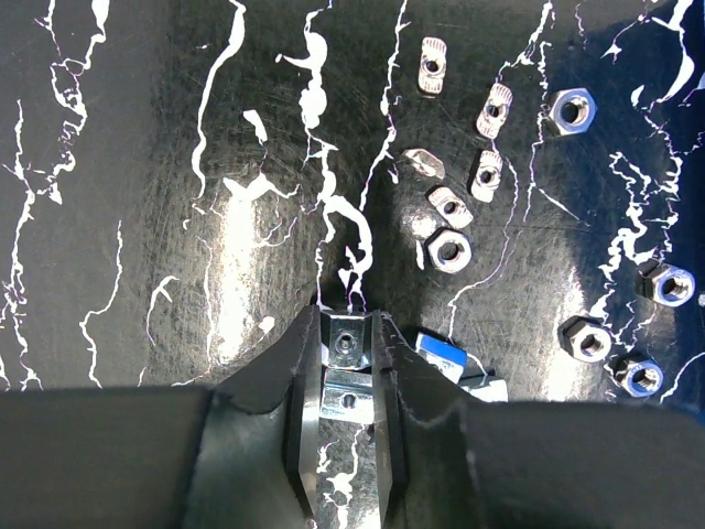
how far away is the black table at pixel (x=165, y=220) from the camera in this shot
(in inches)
Close to 5.7 in.
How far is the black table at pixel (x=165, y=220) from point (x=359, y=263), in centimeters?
approx 6.8 cm
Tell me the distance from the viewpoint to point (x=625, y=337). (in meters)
About 0.153 m from the camera.
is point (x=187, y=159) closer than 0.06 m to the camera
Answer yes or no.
No
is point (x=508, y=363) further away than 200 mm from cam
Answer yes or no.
No
